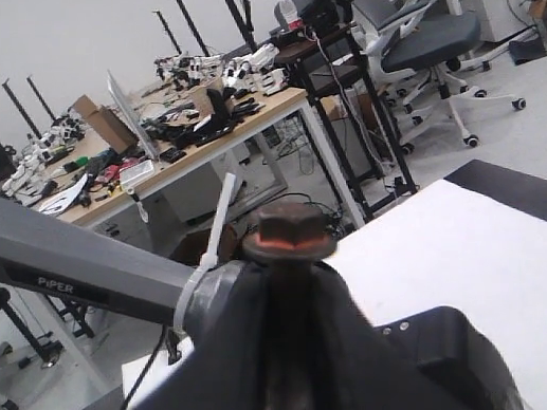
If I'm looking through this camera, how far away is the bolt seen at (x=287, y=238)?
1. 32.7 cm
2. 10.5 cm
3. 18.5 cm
2
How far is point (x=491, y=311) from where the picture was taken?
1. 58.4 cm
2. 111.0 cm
1
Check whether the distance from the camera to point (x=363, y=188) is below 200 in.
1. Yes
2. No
1
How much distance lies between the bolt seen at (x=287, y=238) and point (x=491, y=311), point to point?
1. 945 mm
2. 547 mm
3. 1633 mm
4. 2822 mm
2
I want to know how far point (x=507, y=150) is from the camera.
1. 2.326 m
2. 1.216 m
1
